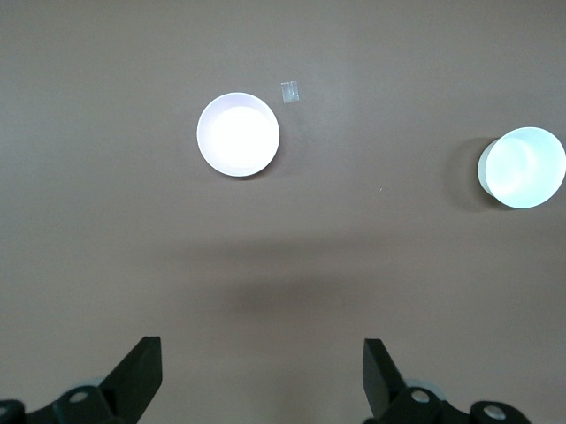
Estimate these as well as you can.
Quick one: depth of the pink bowl located at (238, 134)? I need it in centimetres.
Depth: 52.9 cm.
Is the pink bowl located at (238, 134) sitting left or right of the fingertips?
The answer is left.
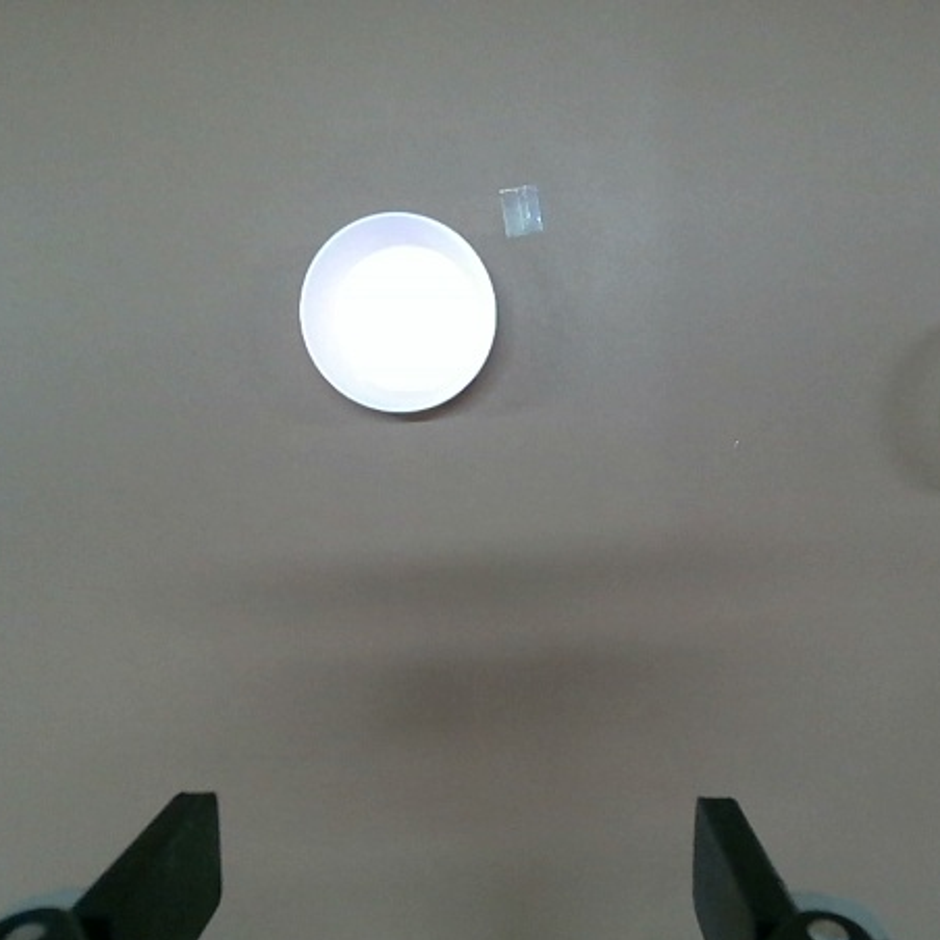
Quick one: depth of the pink bowl located at (398, 312)? I need it in centimetres.
Depth: 52.3 cm.
Is the pink bowl located at (398, 312) sitting left or right of the fingertips?
The answer is left.
